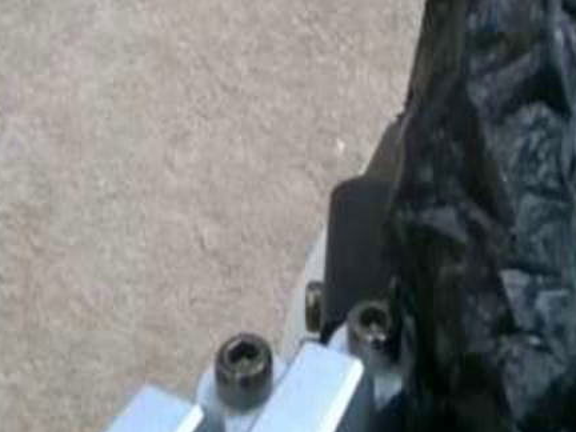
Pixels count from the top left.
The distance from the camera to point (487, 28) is 0.097 m.
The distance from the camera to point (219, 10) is 0.661 m.
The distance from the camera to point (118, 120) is 0.594 m.
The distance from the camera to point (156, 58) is 0.626 m.
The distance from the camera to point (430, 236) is 0.094 m.
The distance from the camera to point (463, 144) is 0.094 m.
